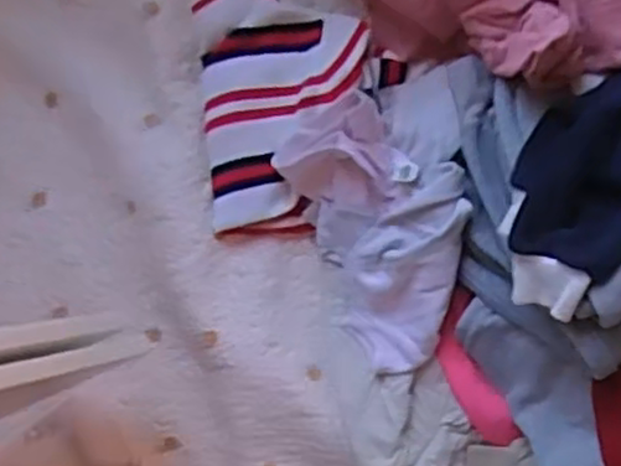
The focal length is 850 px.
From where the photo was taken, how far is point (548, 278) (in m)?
0.709

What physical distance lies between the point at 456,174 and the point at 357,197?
128 millimetres

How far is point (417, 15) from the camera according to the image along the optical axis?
89.6 centimetres

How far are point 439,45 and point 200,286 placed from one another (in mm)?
378

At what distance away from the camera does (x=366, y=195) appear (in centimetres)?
94.1

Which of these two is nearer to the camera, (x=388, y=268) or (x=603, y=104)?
(x=603, y=104)

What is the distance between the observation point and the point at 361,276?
3.022ft

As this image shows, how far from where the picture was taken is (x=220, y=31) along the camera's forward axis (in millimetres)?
1016

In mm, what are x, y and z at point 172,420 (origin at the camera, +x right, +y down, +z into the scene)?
(-146, 216, 1030)

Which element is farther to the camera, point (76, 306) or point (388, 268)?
point (76, 306)

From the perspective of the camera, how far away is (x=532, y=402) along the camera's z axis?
0.836 m

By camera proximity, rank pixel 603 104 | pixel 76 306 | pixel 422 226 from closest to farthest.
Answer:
pixel 603 104, pixel 422 226, pixel 76 306

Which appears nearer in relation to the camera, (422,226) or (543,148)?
(543,148)

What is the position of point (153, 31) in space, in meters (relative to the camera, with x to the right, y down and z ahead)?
(-0.160, -0.222, 1.032)

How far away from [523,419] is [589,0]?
1.383ft

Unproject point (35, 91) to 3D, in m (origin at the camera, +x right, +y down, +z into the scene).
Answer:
(-0.291, -0.157, 1.076)

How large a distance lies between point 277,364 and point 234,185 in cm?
20.3

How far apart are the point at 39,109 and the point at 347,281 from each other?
40.2cm

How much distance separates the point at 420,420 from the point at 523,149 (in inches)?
12.87

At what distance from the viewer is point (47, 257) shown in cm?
107.2

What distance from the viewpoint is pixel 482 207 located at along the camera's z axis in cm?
84.1

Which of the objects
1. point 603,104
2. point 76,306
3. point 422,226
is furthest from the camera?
point 76,306

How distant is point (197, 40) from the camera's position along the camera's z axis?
102.0 centimetres
